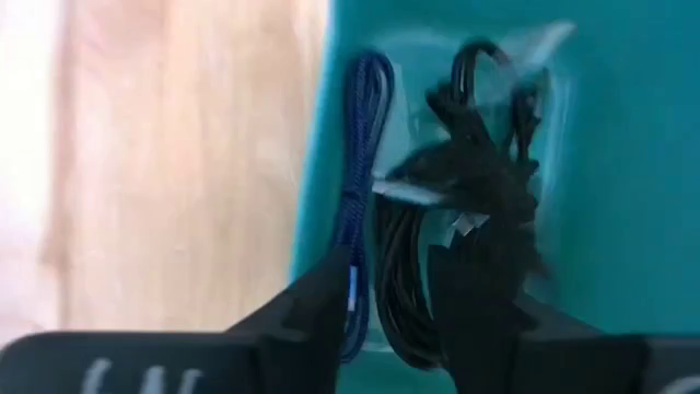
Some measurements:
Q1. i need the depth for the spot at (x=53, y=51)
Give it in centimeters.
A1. 17.1

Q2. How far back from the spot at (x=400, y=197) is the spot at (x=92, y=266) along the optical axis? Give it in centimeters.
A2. 2.3

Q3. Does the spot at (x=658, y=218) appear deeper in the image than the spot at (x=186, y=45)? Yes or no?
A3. No.

